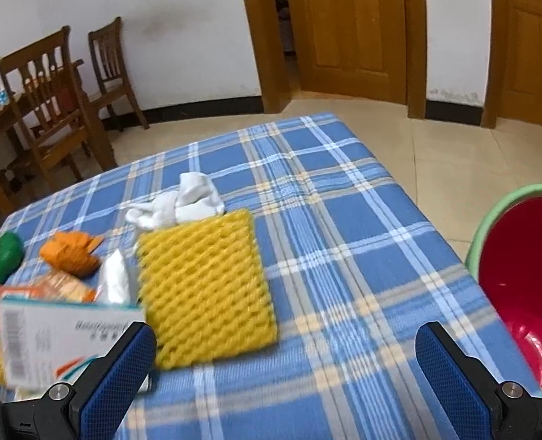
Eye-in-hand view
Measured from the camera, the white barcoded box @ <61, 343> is 4.9in away.
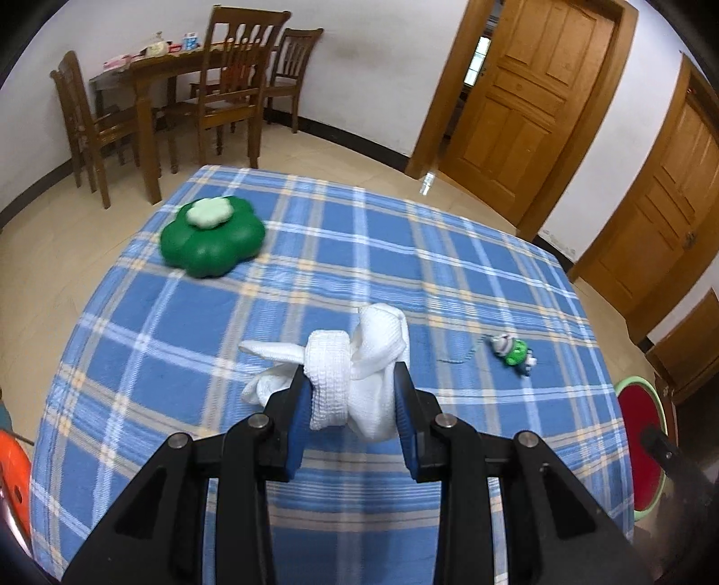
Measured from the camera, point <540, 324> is 9.9in away.
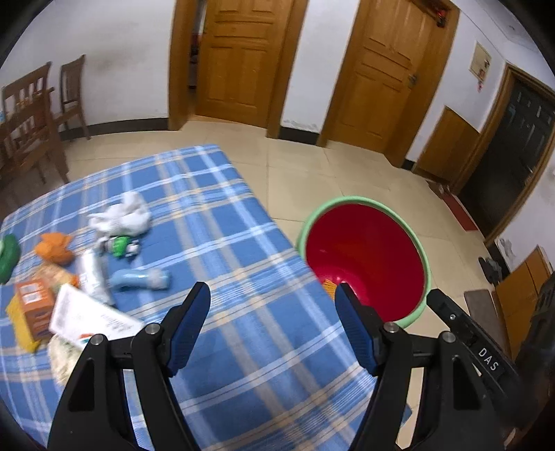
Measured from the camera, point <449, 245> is 48.9in away.
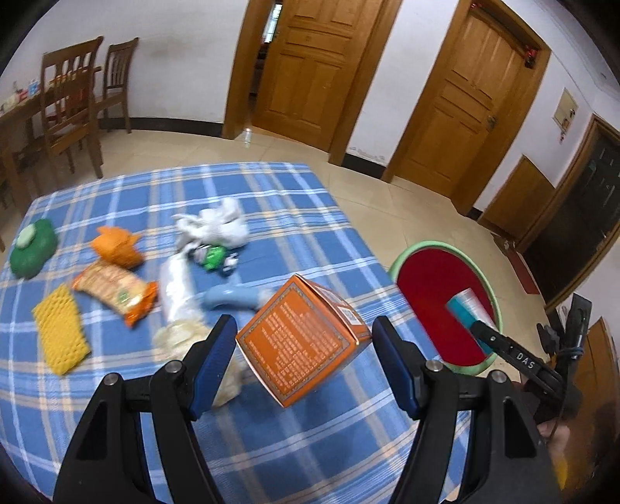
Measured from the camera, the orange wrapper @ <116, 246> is 6.9in away.
